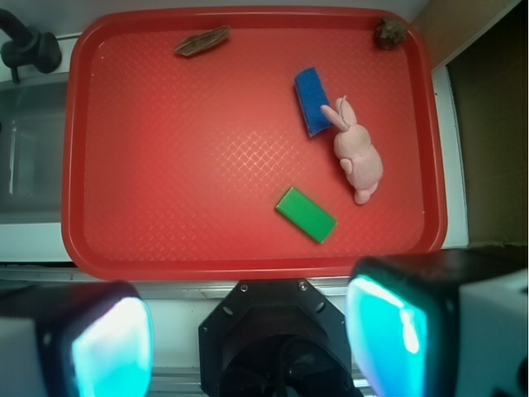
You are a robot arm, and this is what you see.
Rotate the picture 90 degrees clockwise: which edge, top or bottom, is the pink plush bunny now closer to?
bottom
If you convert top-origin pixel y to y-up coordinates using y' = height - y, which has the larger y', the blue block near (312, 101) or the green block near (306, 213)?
the blue block
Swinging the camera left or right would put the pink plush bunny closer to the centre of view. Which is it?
right
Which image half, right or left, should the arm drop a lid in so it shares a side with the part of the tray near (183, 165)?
left
